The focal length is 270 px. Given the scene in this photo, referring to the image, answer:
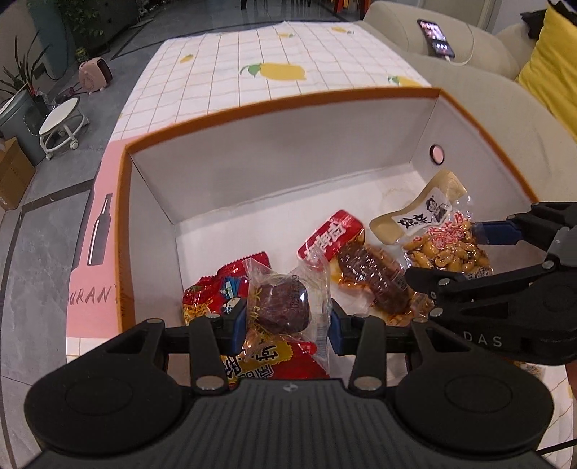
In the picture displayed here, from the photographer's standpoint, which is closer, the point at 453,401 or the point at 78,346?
the point at 453,401

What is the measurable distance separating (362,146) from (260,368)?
0.724 feet

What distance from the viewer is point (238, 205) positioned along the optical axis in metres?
0.269

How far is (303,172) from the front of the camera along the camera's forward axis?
0.259 metres

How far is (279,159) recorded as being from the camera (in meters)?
0.233

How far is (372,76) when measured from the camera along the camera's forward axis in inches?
16.44

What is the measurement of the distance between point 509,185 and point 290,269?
8.37 inches

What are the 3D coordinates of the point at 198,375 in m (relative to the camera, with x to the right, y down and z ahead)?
(-0.024, 0.036, 0.063)

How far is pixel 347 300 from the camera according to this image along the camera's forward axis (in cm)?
22.5

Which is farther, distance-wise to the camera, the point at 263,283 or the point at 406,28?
the point at 406,28

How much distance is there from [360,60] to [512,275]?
53.2 cm

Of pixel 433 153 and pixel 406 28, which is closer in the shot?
pixel 433 153

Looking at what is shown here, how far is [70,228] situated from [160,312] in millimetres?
905

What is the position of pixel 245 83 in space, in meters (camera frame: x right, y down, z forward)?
(-0.074, -0.266, 0.394)

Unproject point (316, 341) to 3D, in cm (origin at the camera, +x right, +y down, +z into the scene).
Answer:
(1.4, 5.1, 13.1)

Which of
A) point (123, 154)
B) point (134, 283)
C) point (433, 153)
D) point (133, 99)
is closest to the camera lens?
point (134, 283)

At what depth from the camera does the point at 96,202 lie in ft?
0.911

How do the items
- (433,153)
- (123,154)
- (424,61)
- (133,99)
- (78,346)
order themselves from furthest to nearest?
(424,61) > (133,99) > (433,153) > (78,346) > (123,154)

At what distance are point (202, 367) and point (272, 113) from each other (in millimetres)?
179

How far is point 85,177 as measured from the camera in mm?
835

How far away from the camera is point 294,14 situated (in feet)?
5.909

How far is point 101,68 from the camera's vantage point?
1.088 metres

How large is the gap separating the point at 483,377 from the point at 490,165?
0.212 metres
